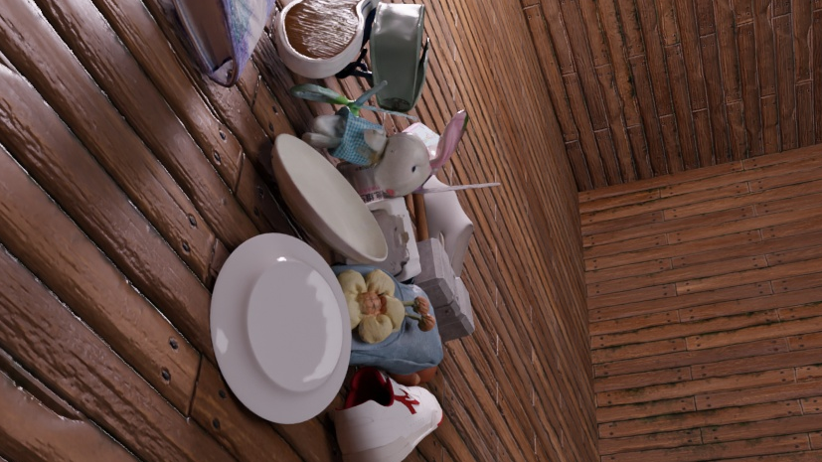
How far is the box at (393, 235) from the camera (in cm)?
113.0
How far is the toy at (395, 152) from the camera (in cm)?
112.5
